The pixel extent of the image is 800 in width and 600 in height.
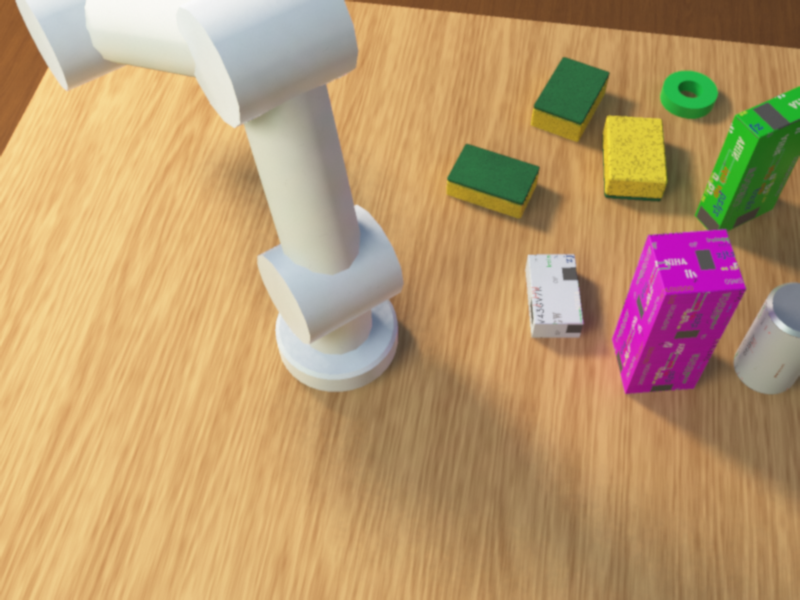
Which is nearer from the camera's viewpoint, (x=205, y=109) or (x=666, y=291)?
(x=666, y=291)

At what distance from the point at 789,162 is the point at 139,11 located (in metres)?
0.718

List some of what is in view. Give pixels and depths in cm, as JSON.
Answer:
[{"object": "sponge", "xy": [634, 158], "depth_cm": 114.5}]

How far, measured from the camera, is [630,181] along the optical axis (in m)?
1.128

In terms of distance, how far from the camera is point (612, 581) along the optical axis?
900 millimetres

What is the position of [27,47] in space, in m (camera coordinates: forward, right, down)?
(2.272, -0.895, -0.607)

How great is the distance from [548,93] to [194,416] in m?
0.598

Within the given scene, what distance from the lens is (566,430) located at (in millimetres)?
988

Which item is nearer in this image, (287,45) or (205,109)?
(287,45)

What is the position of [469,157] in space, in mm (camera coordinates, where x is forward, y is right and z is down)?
(1155, 85, -174)

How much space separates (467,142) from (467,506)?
0.489 metres

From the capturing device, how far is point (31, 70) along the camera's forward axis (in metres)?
2.228

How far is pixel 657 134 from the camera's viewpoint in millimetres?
1166

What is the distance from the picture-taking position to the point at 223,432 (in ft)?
3.247

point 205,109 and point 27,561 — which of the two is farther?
point 205,109

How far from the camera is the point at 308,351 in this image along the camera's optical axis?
1002 millimetres

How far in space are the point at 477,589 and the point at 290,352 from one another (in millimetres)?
308

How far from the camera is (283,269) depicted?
88.6 cm
